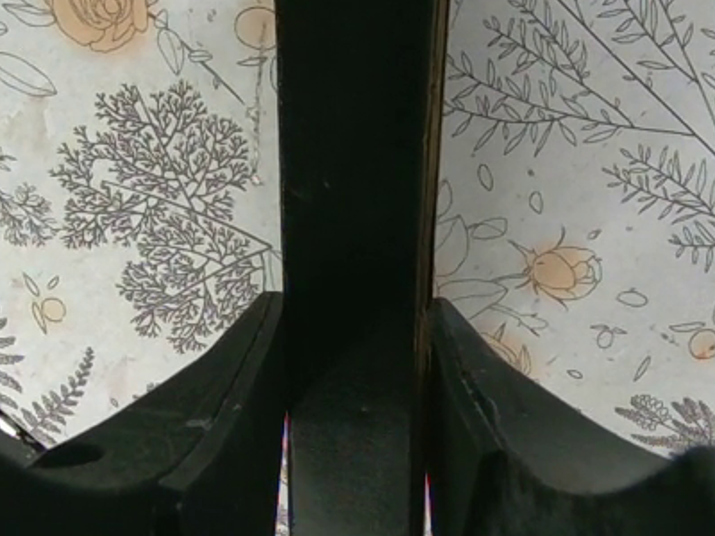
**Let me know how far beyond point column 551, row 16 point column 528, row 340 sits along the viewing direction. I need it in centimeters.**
3.0 cm

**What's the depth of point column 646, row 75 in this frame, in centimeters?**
19.6 cm

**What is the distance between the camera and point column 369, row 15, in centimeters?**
11.4 cm

